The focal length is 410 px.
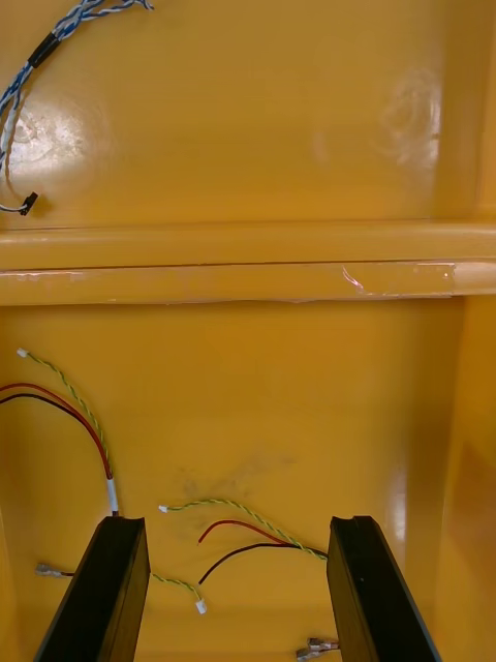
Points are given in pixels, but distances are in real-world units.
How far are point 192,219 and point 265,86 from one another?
0.263ft

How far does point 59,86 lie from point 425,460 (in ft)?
1.014

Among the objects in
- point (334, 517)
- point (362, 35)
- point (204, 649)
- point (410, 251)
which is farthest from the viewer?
point (204, 649)

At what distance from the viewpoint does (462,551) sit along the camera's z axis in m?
0.251

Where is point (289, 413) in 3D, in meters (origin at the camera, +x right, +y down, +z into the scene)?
(0.032, 0.052, 0.256)

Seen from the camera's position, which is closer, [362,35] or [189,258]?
[189,258]

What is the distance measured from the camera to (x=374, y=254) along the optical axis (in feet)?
0.563

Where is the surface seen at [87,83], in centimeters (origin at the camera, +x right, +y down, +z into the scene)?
(-8.2, -13.3, 21.7)

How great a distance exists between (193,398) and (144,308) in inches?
2.49

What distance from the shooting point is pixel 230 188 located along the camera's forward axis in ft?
0.748

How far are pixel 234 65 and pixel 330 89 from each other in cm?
5.3

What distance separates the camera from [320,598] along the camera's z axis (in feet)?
0.930

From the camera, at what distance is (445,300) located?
0.240 metres

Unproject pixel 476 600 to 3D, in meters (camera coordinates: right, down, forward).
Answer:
(0.139, 0.158, 0.236)

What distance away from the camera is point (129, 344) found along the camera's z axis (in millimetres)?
248

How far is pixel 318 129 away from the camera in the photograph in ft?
0.725

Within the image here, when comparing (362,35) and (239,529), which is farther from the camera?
(239,529)

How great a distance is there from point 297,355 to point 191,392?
0.226ft

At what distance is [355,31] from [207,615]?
1.241 feet

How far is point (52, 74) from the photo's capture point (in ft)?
0.710

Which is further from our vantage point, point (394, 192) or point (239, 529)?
point (239, 529)

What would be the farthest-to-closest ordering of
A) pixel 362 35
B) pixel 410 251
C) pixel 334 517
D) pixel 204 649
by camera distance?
pixel 204 649, pixel 362 35, pixel 410 251, pixel 334 517

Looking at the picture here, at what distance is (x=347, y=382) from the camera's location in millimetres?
251
